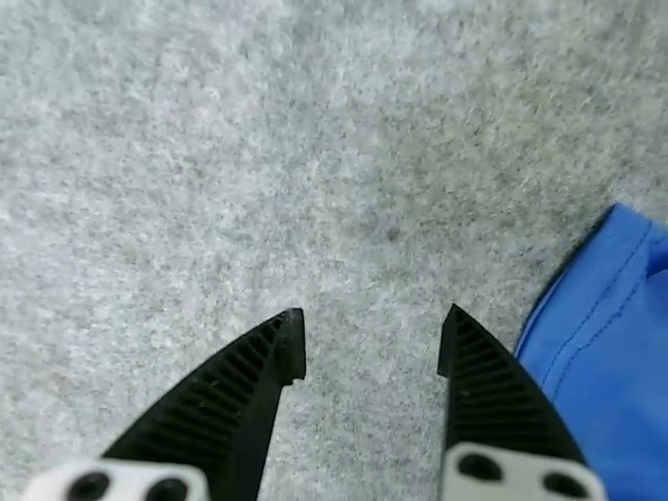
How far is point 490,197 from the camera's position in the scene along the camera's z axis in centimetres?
14.6

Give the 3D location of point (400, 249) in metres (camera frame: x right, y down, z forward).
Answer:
(0.025, 0.001, 0.152)

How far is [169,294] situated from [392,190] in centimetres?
8.1

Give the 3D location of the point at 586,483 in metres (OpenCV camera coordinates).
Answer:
(0.039, 0.035, 0.070)

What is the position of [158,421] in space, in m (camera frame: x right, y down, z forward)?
(-0.030, 0.032, 0.087)

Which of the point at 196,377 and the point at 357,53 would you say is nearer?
the point at 196,377

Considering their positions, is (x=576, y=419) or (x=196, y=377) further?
(x=576, y=419)

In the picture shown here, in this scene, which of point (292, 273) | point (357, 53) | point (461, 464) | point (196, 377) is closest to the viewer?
point (461, 464)

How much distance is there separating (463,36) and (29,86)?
0.120m

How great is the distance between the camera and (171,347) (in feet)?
0.547

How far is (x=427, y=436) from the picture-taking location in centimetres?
18.3

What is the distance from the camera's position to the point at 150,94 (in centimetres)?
13.4

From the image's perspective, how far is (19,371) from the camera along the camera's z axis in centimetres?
17.1

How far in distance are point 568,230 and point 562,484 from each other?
0.099 m

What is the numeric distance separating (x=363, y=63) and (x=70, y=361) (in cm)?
14.1

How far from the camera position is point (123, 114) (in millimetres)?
136

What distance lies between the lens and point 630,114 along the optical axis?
13.7 cm

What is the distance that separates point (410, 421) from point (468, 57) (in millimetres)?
128

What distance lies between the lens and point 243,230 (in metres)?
0.149

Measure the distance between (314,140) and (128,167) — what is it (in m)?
0.056

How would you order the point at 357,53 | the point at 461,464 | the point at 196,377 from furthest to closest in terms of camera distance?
the point at 357,53 > the point at 196,377 > the point at 461,464

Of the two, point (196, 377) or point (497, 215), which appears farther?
point (497, 215)

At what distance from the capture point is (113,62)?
0.428 ft
